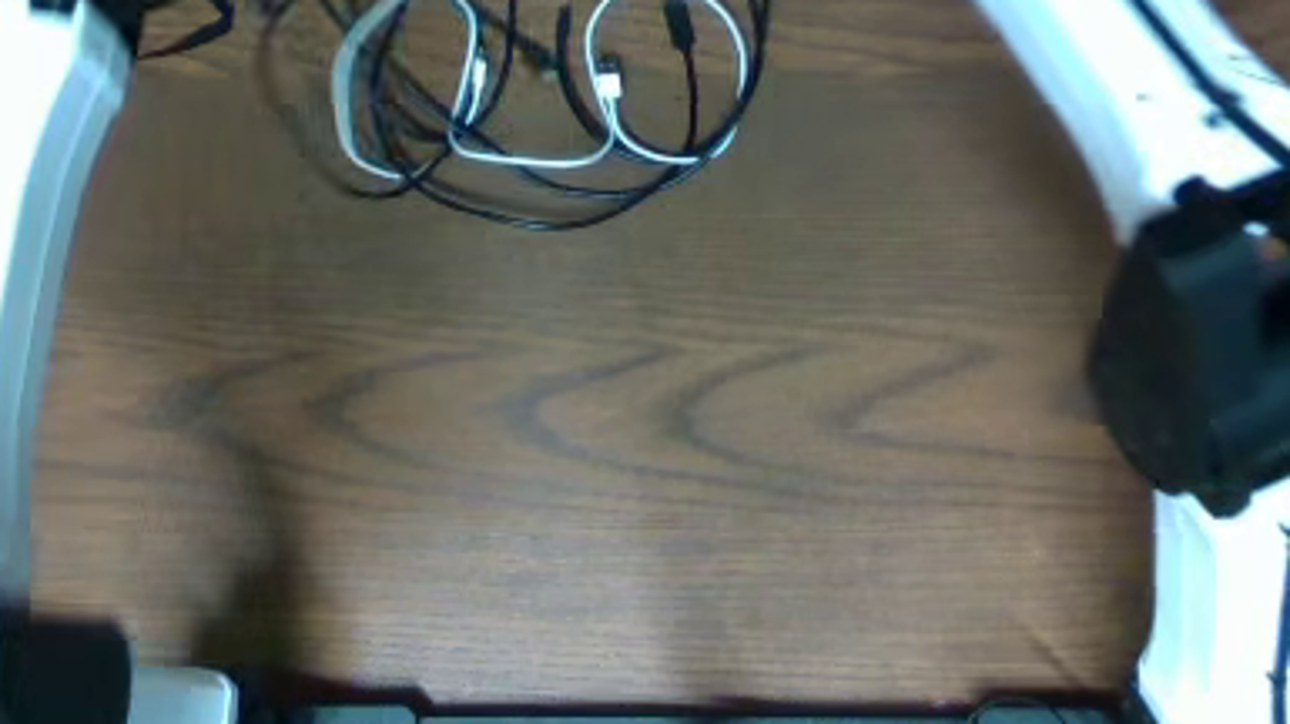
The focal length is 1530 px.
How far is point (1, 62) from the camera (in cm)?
44.7
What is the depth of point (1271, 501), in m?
0.544
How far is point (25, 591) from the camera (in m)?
0.440
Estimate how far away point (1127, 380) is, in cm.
53.7
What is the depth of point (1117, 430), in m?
0.564
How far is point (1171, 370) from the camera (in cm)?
49.9
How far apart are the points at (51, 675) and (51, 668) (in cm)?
0.2
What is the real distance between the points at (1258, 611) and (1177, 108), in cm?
21.9
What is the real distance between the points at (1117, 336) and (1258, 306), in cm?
5.8
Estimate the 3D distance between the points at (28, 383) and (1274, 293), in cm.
41.2
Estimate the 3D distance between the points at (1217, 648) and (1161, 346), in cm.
18.3
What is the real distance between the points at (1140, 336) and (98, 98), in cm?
34.9
